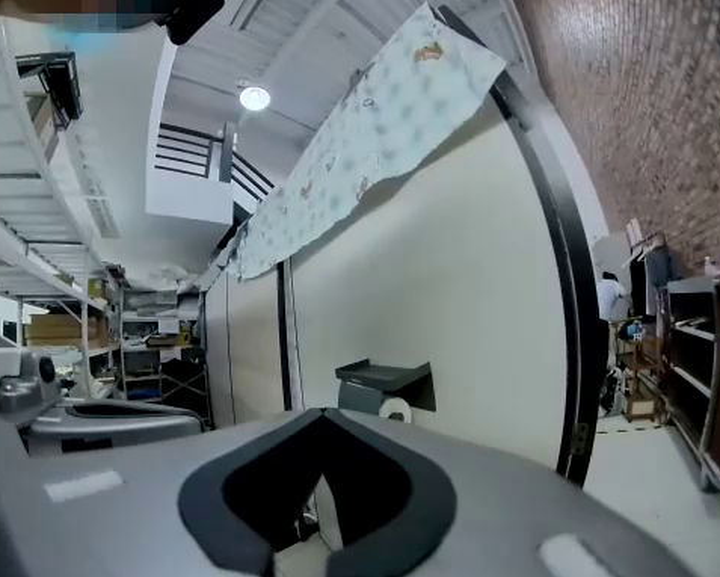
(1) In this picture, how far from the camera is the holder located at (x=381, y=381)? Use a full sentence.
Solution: Judging by eye, the holder located at (x=381, y=381) is 14.2 inches from the camera.
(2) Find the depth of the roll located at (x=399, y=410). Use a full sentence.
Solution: Measured from the camera, the roll located at (x=399, y=410) is 14.8 inches away.
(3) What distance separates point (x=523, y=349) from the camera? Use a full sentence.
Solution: The depth of point (x=523, y=349) is 11.1 inches.
